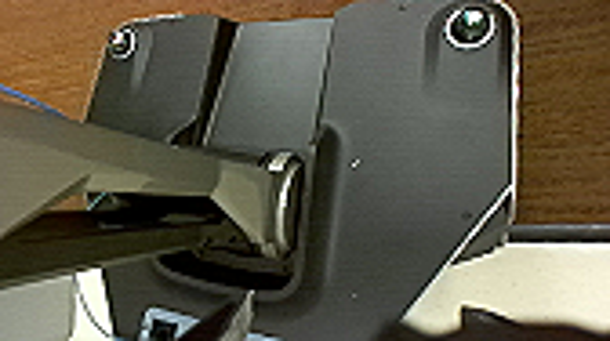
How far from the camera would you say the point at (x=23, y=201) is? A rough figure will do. 15 cm.
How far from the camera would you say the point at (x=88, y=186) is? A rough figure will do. 17 cm.
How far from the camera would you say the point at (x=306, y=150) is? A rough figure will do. 45 cm.
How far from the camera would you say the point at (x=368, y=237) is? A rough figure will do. 39 cm.
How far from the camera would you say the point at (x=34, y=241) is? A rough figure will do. 17 cm.
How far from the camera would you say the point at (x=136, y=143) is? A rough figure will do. 20 cm.
